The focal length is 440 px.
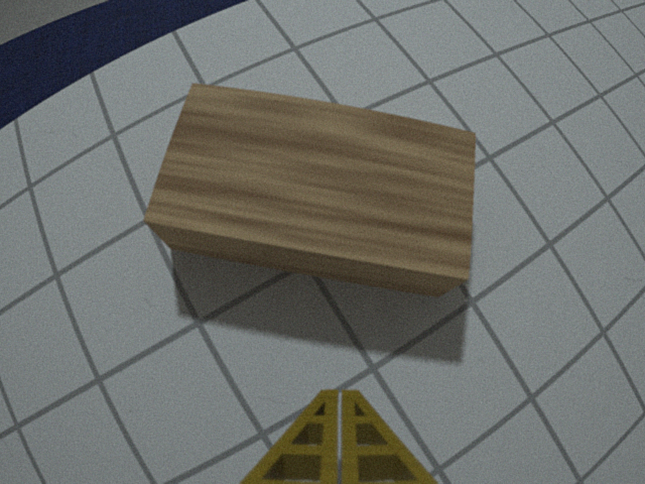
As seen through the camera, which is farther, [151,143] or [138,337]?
[151,143]

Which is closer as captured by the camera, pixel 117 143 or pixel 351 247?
pixel 351 247

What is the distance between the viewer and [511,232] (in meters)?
0.17

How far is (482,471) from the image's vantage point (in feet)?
0.45

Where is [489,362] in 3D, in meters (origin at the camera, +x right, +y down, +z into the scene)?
(0.062, 0.045, 0.151)

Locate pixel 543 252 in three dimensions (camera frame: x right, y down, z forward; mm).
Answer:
(92, 4, 165)

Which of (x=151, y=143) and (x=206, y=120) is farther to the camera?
(x=151, y=143)

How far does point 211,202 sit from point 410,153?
0.217ft

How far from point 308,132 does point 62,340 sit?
0.12m

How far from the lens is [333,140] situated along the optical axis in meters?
0.14

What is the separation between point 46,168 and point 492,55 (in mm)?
219

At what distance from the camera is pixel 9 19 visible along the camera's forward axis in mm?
1209

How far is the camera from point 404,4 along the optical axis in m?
0.20

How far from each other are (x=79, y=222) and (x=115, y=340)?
0.168 ft

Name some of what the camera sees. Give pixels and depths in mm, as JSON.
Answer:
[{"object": "block", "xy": [317, 190], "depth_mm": 134}]

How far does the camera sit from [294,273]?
0.519 ft

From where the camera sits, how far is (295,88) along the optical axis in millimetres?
182

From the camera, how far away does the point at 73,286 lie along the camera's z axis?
0.499 feet
